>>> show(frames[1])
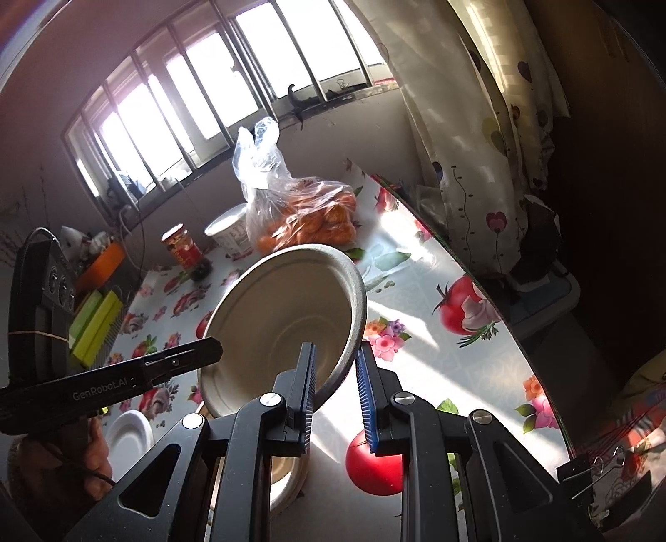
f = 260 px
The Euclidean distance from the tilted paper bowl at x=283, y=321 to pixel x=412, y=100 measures 449 millimeters.
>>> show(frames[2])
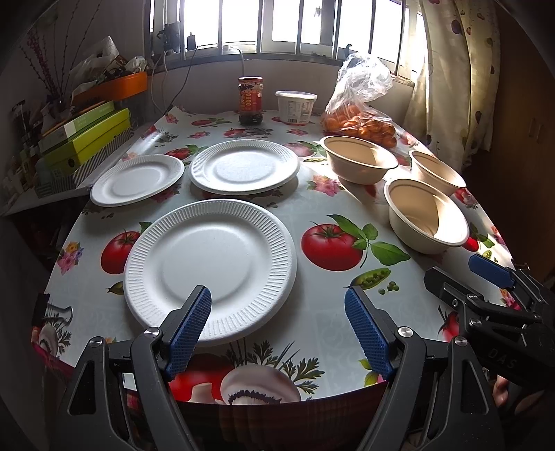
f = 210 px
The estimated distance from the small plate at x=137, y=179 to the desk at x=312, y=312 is 343 millimeters.
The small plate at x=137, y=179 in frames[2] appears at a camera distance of 306 millimeters.
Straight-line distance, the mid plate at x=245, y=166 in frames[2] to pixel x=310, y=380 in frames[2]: 311 millimeters.
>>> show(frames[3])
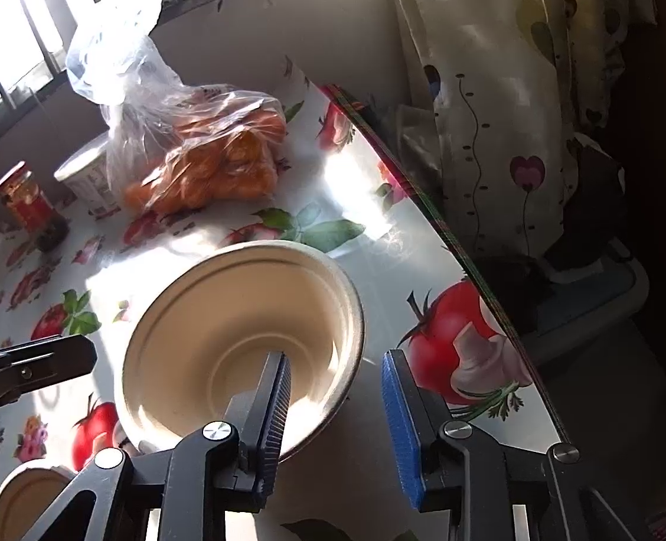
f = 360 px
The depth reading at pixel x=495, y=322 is 168 millimeters.
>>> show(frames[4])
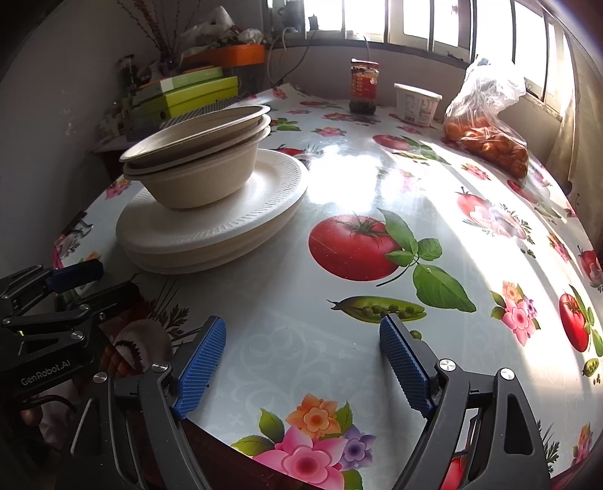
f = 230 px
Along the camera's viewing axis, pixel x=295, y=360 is 109 millimeters out.
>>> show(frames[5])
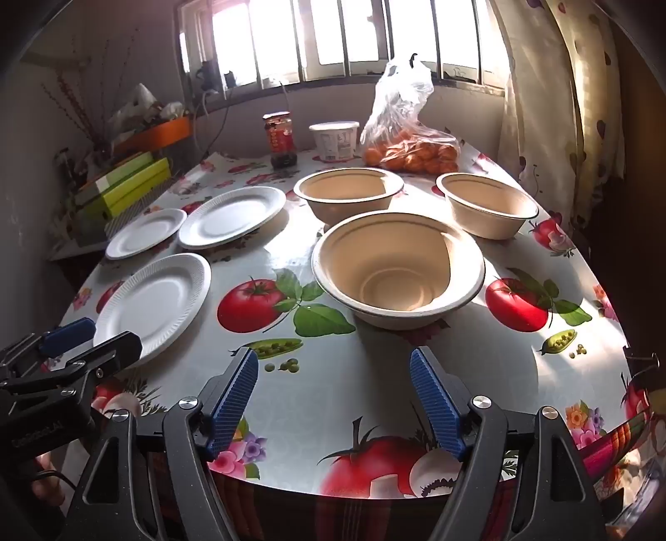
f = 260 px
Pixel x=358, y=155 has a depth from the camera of 585 millimeters.
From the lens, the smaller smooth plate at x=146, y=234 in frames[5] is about 385 millimeters away.
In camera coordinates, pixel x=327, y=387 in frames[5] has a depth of 161 millimeters.
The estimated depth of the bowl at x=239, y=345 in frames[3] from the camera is 214 millimeters.
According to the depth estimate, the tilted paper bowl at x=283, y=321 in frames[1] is 200 millimeters from the camera.
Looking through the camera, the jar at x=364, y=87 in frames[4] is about 404 millimeters away.
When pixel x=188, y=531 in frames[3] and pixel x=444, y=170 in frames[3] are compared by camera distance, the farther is pixel x=444, y=170 in frames[3].
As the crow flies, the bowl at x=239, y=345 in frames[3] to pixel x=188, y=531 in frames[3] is 169 millimeters.
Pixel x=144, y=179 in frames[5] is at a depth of 538 millimeters.
